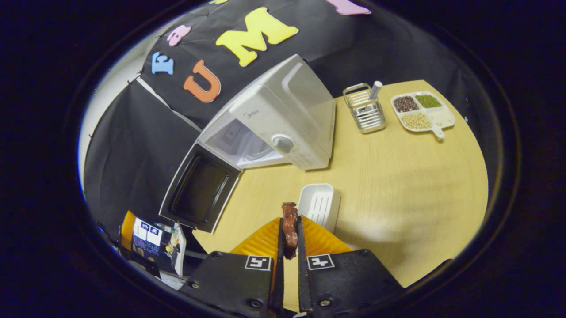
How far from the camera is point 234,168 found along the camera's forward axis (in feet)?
1.809

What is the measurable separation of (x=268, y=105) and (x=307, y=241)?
196 millimetres

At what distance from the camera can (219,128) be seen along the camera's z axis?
0.337 m

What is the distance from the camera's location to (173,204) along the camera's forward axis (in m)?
0.372

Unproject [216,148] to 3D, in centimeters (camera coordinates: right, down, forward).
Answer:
(-26.3, -6.3, 49.5)

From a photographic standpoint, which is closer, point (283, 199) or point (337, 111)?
point (283, 199)

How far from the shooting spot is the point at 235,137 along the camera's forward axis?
1.894 feet

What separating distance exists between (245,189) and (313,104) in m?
0.393

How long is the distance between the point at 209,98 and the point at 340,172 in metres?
0.917

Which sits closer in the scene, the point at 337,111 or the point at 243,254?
the point at 243,254

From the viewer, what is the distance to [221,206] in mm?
509

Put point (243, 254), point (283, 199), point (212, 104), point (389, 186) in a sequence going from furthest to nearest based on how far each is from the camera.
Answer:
point (212, 104), point (283, 199), point (389, 186), point (243, 254)

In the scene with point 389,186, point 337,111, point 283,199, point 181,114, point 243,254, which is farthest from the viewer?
point 181,114

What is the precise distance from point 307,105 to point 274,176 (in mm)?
262

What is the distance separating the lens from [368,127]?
0.288 m

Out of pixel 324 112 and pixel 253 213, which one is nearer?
pixel 324 112

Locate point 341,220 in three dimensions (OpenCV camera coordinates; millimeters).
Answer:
(103, 121, 228)

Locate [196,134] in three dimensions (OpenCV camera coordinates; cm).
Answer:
(-68.2, -24.4, 93.0)

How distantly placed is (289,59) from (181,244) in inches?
53.40

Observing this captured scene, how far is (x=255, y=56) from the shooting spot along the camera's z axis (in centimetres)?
47.9

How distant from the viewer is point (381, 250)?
0.469 feet

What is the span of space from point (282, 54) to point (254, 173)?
1.942ft

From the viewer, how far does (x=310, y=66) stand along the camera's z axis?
0.462m
